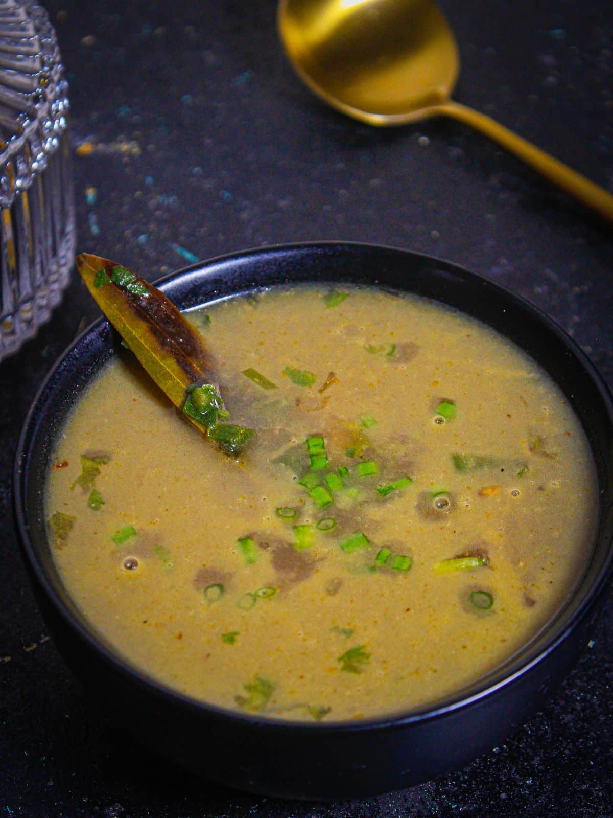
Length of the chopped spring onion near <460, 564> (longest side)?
0.012 m

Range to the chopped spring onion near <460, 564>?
0.394 m

